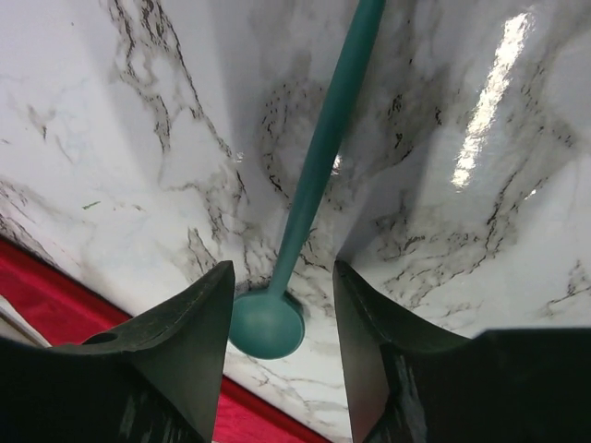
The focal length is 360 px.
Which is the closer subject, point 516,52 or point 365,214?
point 516,52

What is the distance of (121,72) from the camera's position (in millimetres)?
106

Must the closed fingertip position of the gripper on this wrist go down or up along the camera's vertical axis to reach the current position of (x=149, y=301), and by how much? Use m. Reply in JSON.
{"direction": "down", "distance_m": 0.028}

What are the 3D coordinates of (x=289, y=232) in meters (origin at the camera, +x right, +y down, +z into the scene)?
(-0.003, 0.003, 0.138)

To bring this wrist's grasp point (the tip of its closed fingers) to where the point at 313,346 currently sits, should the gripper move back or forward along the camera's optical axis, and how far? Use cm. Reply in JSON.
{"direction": "forward", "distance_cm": 6.1}

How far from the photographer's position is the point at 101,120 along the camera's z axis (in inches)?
4.79

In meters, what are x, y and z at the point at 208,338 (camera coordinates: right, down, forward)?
(-0.027, 0.034, 0.108)

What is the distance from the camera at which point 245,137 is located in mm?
113

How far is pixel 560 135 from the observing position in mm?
89

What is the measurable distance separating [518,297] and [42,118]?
0.187 m

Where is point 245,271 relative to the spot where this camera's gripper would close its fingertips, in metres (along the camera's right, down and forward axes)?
(-0.018, 0.003, 0.020)

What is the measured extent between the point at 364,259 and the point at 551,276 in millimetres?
65

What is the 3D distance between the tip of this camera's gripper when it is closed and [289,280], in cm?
1.7

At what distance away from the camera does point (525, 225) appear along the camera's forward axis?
0.367 ft

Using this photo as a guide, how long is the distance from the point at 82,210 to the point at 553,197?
182mm

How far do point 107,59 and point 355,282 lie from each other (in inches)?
3.95

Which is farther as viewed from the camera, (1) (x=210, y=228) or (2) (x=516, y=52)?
(1) (x=210, y=228)

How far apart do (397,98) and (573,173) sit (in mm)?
52

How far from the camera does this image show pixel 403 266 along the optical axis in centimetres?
13.9

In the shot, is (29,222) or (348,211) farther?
(29,222)

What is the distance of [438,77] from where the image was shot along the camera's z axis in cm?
8.6

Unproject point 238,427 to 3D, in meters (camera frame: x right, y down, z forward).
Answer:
(-0.064, 0.220, 0.386)

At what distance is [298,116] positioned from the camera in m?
0.103

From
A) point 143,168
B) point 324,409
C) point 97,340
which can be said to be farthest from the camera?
point 324,409

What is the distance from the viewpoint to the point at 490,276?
0.132m

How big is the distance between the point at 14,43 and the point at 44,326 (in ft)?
0.881

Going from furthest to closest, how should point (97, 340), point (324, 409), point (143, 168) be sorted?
1. point (324, 409)
2. point (143, 168)
3. point (97, 340)
